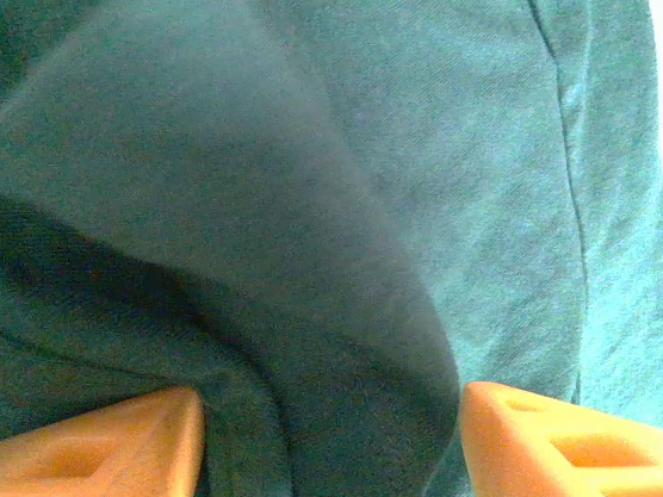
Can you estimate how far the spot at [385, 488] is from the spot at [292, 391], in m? 0.027 m
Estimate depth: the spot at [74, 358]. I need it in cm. 7.4 cm
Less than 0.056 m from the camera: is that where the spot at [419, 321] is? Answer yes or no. no
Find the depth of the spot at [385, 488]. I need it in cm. 9.4 cm
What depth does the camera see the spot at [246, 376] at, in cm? 8.8 cm
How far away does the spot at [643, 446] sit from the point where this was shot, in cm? 6.6 cm
